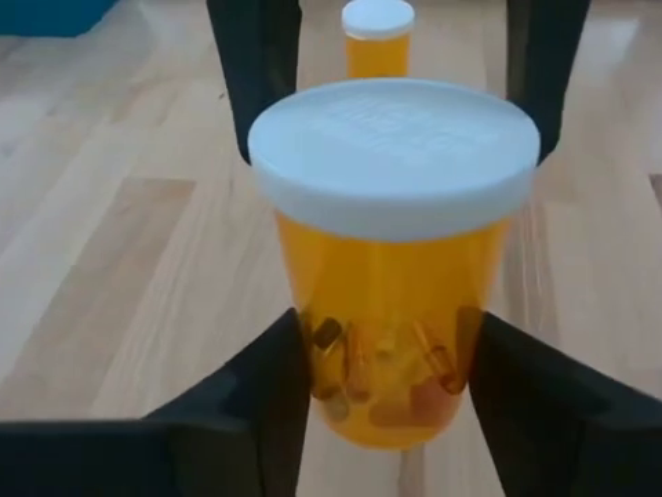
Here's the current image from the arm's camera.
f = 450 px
In this picture, how far from the camera is the point at x=87, y=171? Measure in m.
0.302 meters

Find the depth of the point at x=283, y=465. Measure in m.
0.077 meters

depth of the point at x=443, y=243
Measure in m.
0.061 meters

please estimate depth for the point at x=411, y=472
Measure in m.
0.176 meters

How far is the point at x=213, y=318 from me, looking through this camera? Measure in m.
0.227 meters

